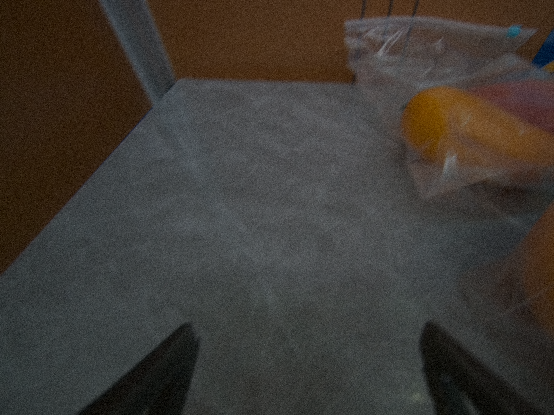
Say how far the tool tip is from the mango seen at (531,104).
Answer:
28.7 cm
